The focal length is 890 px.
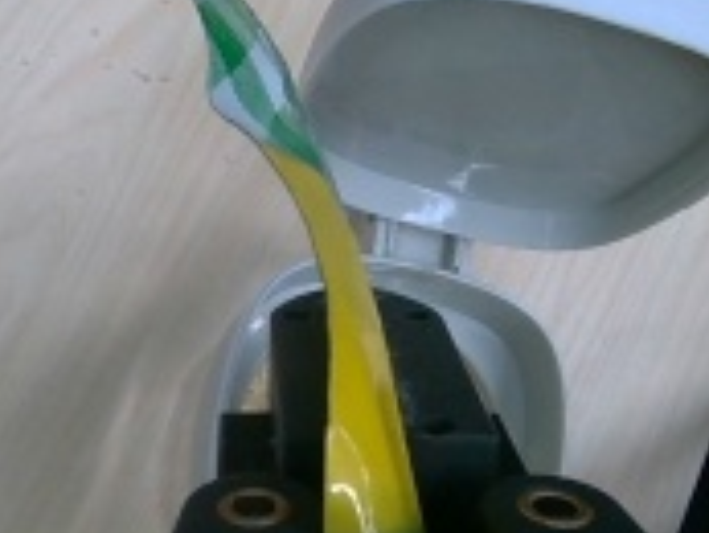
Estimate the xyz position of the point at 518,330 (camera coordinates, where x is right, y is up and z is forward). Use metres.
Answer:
(0.036, -0.014, 0.200)

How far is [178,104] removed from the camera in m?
0.302

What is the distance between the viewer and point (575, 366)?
1.033 ft

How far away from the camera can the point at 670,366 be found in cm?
32.5

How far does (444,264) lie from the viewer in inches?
7.76

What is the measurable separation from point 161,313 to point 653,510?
17.8cm

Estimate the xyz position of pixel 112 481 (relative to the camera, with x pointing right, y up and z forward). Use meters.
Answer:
(-0.074, -0.065, 0.262)

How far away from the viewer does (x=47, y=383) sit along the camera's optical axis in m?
0.265

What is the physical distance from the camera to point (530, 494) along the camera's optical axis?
78mm

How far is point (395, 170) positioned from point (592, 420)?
0.517 ft

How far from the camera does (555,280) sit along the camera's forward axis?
32.2cm

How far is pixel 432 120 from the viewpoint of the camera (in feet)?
0.577

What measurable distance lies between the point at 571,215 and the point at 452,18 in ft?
0.219

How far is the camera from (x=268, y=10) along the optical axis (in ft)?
1.053

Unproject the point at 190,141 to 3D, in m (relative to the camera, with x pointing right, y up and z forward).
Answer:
(-0.056, 0.042, 0.300)

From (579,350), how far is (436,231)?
0.141m

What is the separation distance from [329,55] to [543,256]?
0.193m

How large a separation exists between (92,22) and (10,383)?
4.99 inches
